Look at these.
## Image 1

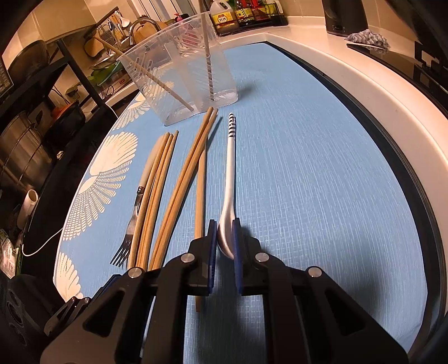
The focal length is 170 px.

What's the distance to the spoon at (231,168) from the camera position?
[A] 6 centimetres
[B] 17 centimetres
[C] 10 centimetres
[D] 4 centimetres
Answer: B
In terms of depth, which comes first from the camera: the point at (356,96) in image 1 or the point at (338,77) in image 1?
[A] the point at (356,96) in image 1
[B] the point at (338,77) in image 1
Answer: A
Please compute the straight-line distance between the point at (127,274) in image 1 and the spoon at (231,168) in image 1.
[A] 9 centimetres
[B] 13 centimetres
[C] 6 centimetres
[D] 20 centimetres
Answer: B
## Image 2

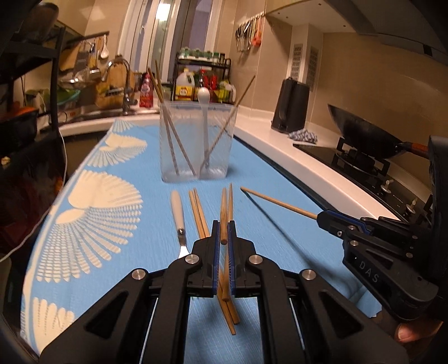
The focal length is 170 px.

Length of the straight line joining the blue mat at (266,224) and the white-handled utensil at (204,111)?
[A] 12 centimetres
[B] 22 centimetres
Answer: B
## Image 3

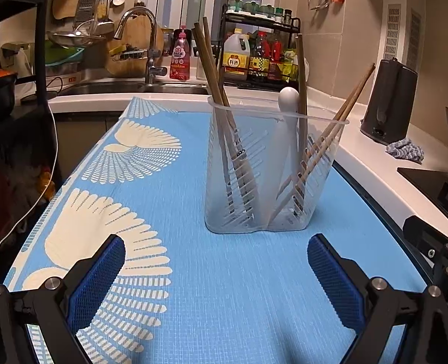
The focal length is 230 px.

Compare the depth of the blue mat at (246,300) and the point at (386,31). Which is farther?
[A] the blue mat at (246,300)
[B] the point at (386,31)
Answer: B
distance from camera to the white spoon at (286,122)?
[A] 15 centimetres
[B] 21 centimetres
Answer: B
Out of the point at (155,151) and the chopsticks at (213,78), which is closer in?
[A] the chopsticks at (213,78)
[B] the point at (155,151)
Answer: A
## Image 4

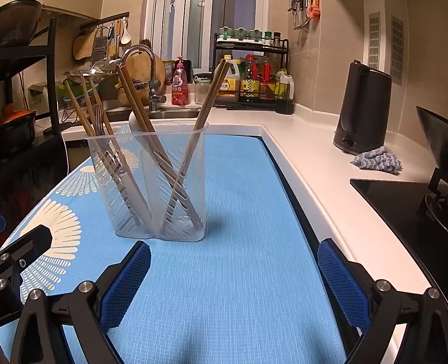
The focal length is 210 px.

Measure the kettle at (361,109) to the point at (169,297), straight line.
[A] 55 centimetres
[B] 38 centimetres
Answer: A
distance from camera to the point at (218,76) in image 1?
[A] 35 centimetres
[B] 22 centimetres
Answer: B
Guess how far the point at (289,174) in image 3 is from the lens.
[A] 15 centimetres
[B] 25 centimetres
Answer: B
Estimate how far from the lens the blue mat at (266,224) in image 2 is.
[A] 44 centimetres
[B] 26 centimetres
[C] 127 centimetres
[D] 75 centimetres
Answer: B
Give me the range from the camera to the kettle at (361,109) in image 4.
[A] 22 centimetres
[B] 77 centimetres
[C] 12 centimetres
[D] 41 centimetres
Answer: D
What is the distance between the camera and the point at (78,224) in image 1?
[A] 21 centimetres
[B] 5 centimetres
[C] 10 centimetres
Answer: A
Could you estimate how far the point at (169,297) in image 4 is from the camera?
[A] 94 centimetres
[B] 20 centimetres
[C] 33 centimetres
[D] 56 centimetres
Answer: B
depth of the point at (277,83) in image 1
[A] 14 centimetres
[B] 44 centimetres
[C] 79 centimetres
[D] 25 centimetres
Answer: D
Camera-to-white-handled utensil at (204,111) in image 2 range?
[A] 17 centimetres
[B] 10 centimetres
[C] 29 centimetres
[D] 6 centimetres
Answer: C
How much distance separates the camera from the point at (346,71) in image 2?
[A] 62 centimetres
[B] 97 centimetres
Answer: A
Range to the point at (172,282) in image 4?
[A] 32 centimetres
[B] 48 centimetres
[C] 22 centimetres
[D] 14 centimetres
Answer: C
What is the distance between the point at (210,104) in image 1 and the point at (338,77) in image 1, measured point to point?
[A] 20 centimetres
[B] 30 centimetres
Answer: A
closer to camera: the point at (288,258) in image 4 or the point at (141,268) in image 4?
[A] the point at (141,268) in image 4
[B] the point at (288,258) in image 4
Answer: A
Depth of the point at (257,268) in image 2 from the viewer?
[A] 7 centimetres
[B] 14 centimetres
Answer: A
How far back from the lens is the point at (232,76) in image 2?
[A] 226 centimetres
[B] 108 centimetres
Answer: B
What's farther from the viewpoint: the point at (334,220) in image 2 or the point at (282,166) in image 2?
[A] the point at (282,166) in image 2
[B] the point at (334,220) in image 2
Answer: A
